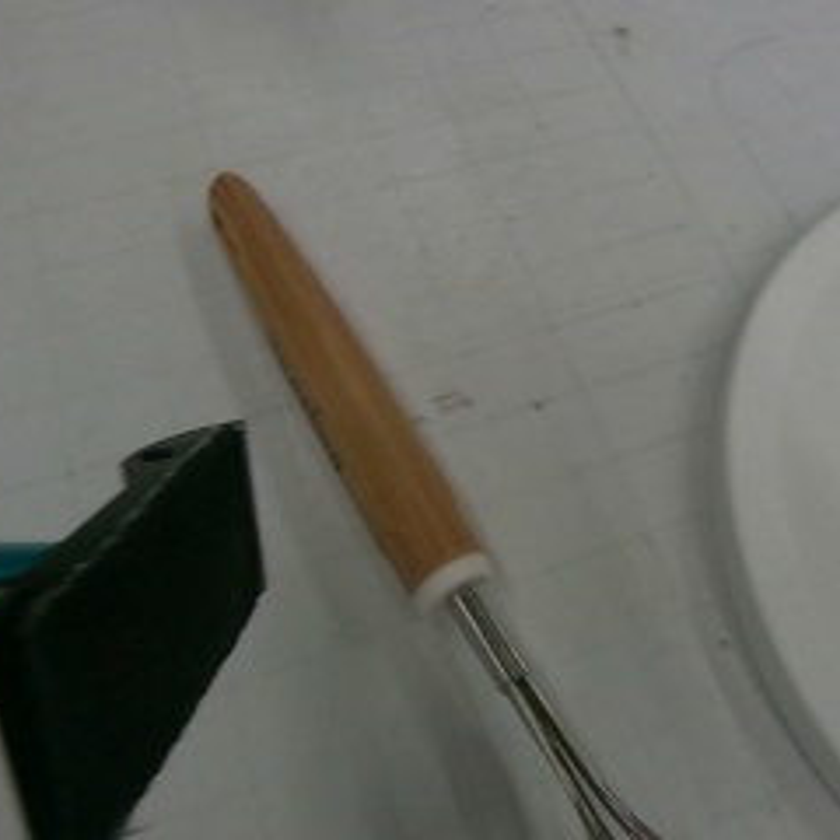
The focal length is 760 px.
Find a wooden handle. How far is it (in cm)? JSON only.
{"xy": [383, 463], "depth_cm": 15.3}
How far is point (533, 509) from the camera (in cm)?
17.3
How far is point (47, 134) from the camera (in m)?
0.212
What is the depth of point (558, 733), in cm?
15.2
